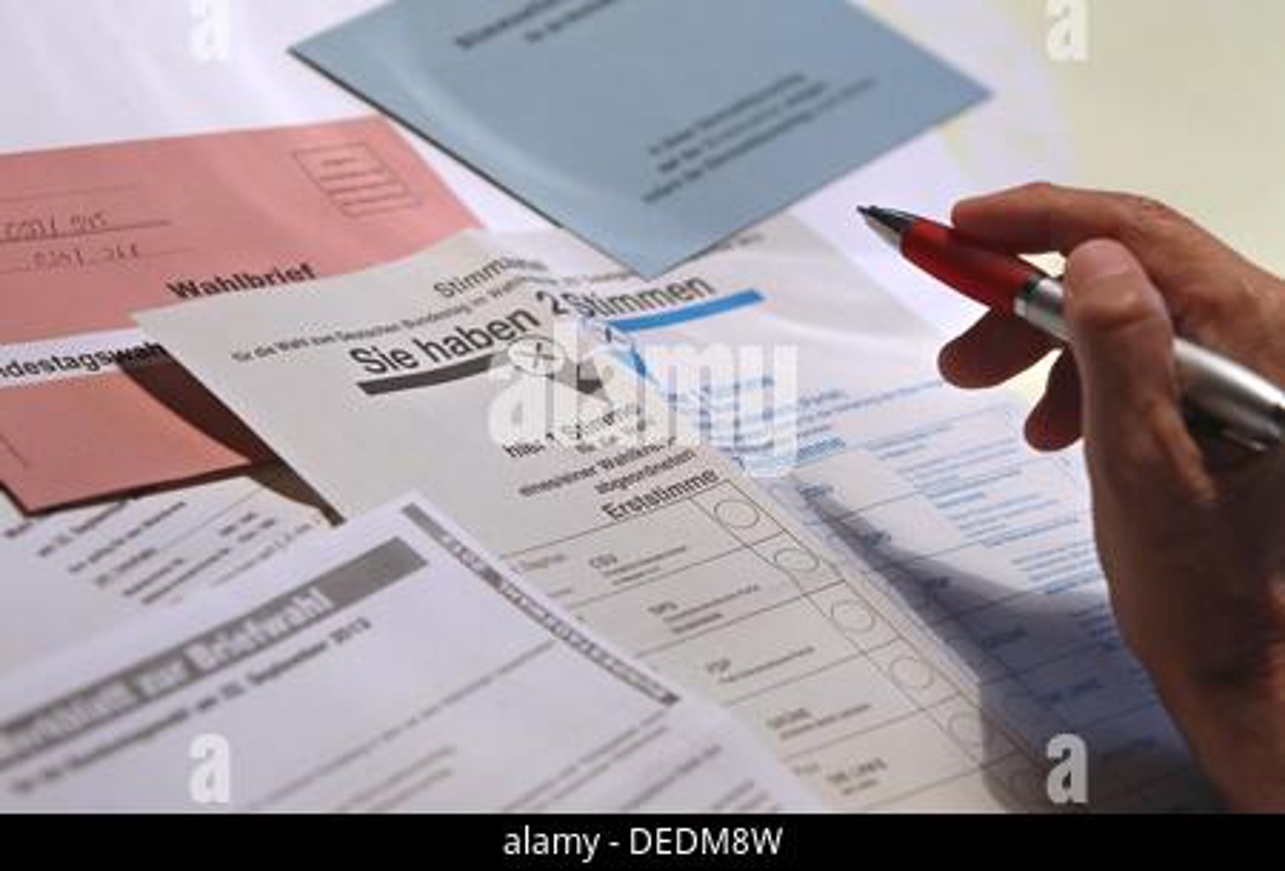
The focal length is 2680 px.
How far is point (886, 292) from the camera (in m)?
0.781
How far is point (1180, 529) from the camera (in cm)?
61.6
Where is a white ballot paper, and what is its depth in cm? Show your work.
Location: (698, 515)
Opposite edges: (141, 318), (1169, 729)
Size in the image = sqrt((1169 - 141)**2 + (729 - 318)**2) = 1107 px
Physical size ~ 28.0 cm
Distance = focal length * physical size / size in the image = 2680 * 28.0 / 1107 = 67.8 cm
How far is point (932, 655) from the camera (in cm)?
65.2
